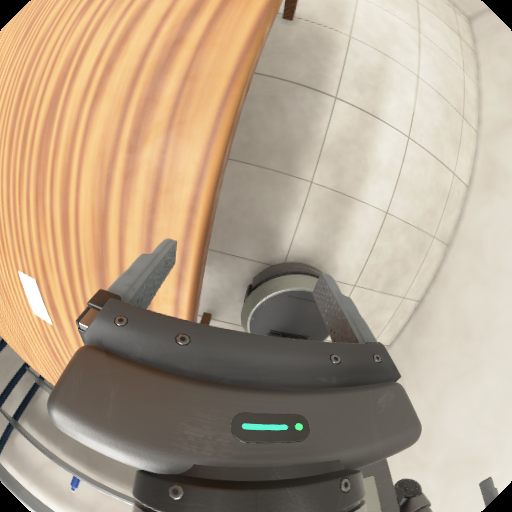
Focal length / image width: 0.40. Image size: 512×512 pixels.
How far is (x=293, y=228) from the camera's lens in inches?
42.37

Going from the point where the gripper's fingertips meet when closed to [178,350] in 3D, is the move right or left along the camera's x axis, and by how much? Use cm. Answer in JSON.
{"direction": "left", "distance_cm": 1.6}

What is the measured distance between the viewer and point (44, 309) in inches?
10.41

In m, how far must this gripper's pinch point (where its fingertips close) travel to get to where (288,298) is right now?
0.834

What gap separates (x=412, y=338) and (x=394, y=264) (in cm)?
70.3

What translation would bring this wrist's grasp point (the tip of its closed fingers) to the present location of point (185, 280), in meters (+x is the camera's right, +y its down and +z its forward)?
(-0.074, 0.018, 0.069)

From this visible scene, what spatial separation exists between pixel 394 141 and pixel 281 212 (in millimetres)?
800

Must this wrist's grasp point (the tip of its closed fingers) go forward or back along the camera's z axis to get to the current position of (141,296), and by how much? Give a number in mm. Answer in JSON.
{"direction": "back", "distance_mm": 63}

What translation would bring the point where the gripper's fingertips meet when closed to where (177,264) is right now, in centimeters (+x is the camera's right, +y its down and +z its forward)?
(-8.1, 0.0, 6.1)

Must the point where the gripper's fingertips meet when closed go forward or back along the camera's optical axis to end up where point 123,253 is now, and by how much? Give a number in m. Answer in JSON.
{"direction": "forward", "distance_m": 0.058}

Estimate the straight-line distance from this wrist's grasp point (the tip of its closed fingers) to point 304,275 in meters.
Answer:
0.855

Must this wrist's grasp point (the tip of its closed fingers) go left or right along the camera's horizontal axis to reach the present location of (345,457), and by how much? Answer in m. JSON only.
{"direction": "right", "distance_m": 0.027}

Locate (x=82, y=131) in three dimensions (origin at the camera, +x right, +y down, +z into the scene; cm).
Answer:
(-20.6, -14.8, 14.9)

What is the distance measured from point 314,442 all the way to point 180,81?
25.2 cm

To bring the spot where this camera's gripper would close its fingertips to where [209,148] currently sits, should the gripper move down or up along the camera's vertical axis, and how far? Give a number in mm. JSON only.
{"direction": "up", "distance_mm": 108}

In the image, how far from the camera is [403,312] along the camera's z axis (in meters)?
1.310

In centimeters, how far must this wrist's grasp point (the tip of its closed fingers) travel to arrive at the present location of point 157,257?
6.7

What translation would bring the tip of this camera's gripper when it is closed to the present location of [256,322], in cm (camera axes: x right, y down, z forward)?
(0.8, 33.0, 85.9)

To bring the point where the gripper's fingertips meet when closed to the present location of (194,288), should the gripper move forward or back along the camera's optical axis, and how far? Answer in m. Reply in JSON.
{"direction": "forward", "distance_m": 0.077}

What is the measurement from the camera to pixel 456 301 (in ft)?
2.973
